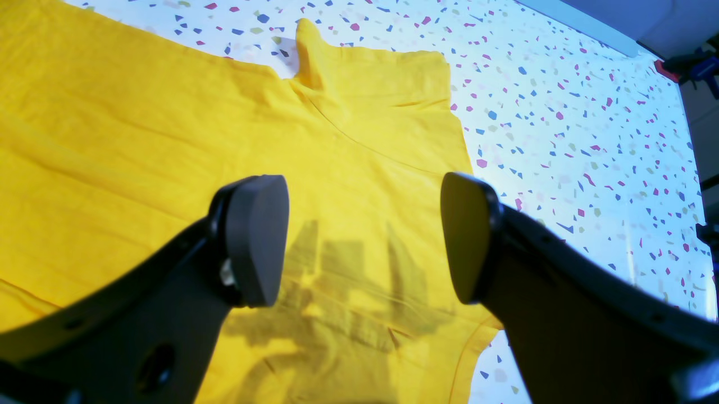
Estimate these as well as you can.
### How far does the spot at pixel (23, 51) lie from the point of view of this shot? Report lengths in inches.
10.9

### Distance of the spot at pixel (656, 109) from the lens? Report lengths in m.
0.516

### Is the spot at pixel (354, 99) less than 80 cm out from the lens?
yes

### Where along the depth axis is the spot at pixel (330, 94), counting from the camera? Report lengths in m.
0.348

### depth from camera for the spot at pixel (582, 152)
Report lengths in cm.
42.9

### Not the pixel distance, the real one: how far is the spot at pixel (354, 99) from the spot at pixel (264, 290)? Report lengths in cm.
30.7

